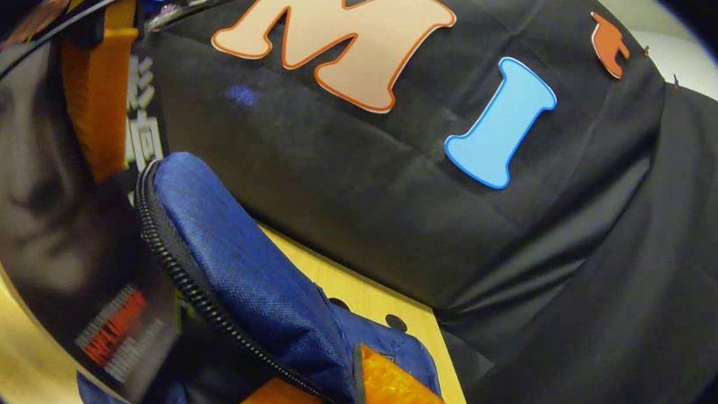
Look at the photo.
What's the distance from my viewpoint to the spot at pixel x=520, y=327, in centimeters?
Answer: 63.0
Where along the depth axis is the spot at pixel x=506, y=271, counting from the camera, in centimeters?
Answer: 57.7
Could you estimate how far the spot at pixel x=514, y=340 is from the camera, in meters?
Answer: 0.646
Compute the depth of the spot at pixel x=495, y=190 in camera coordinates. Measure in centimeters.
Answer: 52.2
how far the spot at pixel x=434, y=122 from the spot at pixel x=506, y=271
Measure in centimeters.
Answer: 41.8
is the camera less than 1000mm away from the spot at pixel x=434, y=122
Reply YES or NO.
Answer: YES
